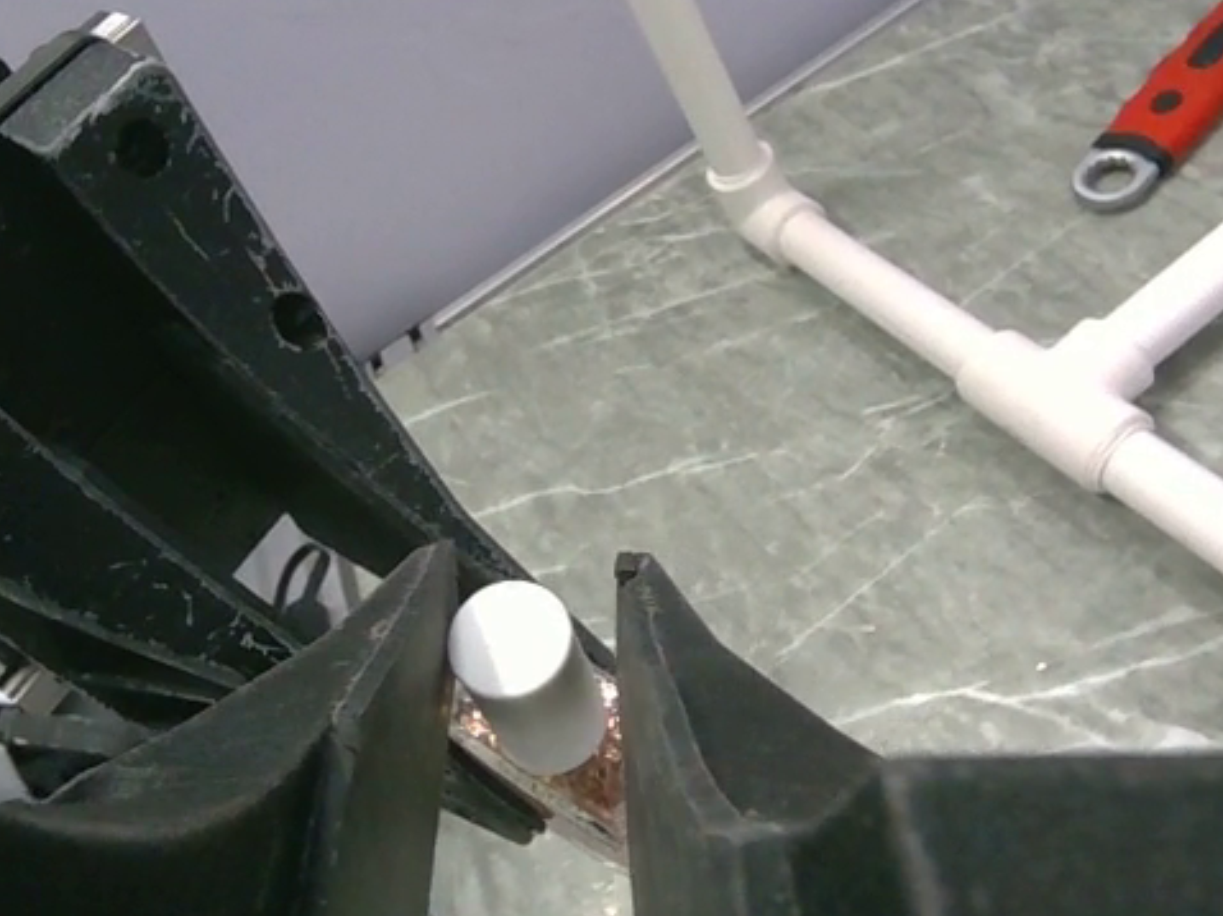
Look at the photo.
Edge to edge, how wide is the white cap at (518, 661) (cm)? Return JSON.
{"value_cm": 1.4}
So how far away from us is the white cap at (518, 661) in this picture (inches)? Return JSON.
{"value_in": 5.3}
